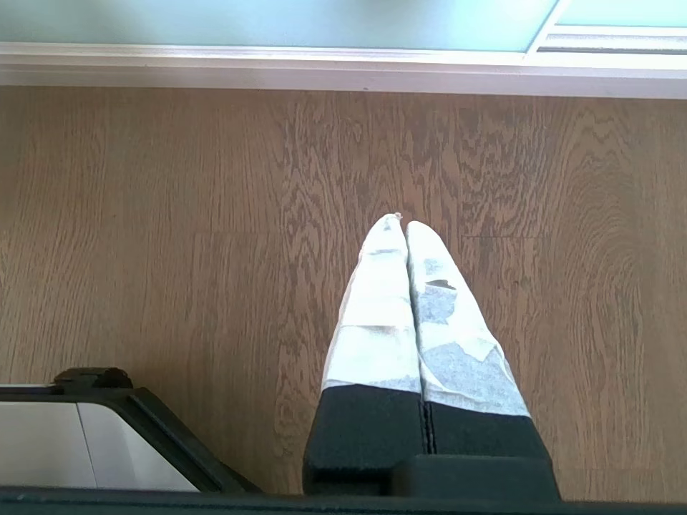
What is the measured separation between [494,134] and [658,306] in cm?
33.5

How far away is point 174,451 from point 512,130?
592mm

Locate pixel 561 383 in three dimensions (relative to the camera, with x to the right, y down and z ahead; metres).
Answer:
(0.299, 0.172, 0.620)

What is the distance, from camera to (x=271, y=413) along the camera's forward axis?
628 millimetres

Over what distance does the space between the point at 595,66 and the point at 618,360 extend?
40.6 centimetres

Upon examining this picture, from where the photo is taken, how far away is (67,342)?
2.132ft

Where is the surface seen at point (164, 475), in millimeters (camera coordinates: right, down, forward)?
(-145, 177, 379)

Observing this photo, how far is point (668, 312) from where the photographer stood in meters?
0.628

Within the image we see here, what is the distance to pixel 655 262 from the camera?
63.7cm

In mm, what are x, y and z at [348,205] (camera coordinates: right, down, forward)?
(9, -74, 663)

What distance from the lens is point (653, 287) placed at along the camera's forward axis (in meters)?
0.633

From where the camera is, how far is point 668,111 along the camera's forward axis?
0.665 m

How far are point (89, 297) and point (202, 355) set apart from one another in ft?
0.591

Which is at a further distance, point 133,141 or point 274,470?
point 133,141

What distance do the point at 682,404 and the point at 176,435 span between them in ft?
2.117

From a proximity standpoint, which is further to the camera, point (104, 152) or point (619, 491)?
point (104, 152)

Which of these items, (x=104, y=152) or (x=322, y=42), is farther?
(x=104, y=152)

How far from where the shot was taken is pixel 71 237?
26.37 inches

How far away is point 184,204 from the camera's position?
2.203 ft

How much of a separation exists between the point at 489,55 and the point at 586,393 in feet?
1.559

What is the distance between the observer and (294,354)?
2.092ft
